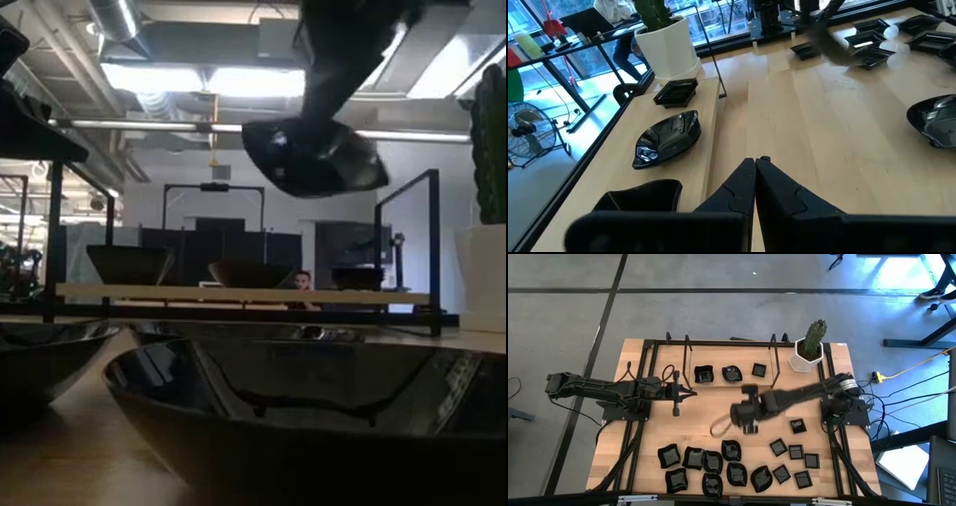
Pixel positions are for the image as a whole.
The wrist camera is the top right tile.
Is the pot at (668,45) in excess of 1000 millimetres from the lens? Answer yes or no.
no
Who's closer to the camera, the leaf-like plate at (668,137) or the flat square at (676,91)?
the leaf-like plate
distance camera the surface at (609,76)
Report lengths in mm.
about 3353 millimetres
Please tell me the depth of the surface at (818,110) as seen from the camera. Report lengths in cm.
about 37 centimetres
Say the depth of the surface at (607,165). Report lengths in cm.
about 34 centimetres
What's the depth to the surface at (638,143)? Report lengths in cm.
about 31 centimetres
